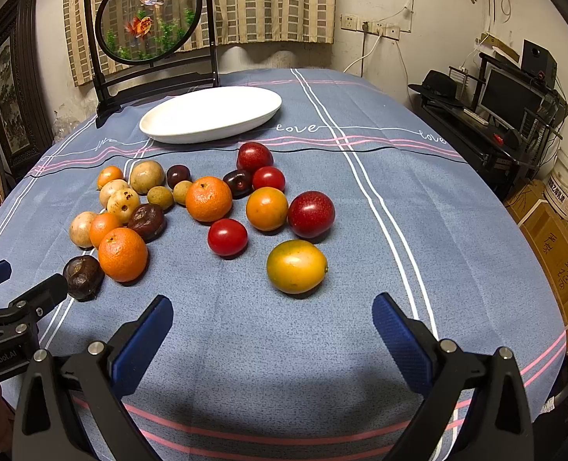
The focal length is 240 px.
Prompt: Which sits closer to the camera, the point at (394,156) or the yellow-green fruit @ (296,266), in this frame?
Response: The yellow-green fruit @ (296,266)

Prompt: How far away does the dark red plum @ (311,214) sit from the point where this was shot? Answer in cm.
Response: Approximately 18.6 centimeters

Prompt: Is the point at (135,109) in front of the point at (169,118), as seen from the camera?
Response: No

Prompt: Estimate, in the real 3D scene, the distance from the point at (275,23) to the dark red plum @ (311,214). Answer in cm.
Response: Approximately 114.5 centimeters

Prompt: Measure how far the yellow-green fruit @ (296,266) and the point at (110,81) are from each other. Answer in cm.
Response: Approximately 71.6 centimeters

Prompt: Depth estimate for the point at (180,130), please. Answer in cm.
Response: Approximately 36.0 centimeters

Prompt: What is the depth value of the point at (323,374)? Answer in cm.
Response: Approximately 12.9 centimeters

